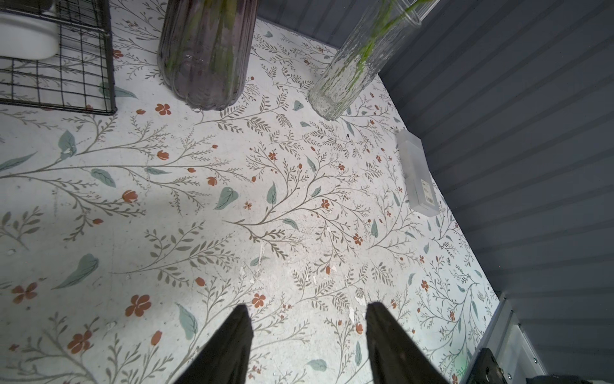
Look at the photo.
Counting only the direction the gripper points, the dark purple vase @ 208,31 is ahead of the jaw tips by 0.202 meters.
